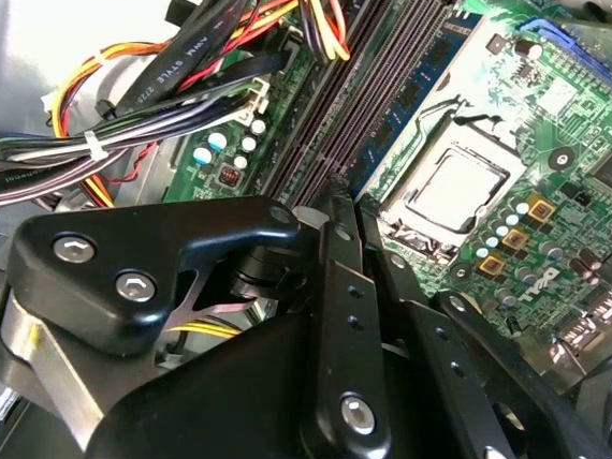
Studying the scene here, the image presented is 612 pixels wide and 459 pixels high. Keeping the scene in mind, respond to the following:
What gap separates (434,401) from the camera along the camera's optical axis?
0.075 m

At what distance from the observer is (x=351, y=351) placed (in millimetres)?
75

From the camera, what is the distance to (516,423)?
0.312 feet

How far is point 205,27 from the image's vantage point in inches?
4.28

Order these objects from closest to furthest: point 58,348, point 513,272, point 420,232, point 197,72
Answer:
point 58,348 → point 197,72 → point 420,232 → point 513,272

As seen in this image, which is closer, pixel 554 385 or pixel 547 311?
pixel 554 385

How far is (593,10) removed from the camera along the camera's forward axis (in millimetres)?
131

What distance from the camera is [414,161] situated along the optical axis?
0.193 metres

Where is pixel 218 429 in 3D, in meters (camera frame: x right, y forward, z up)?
(-0.012, 0.058, -0.028)

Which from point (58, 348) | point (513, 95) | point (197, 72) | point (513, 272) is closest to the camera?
point (58, 348)

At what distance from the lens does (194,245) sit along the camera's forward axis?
0.290 feet

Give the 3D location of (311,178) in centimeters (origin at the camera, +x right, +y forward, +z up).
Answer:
(0.3, 19.4, 2.3)

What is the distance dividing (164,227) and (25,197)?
66mm

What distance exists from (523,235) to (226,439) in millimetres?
193

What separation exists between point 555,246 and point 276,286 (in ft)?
0.559

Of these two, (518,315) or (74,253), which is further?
(518,315)

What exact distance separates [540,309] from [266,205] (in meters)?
0.203

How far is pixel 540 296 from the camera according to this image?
239 millimetres

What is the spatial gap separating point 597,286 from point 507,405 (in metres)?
0.183

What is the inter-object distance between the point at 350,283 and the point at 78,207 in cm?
13.4

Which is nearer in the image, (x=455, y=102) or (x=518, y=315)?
(x=455, y=102)

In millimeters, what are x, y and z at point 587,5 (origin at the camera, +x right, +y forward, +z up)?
(87, 131, 69)

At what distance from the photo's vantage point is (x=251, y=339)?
0.253ft
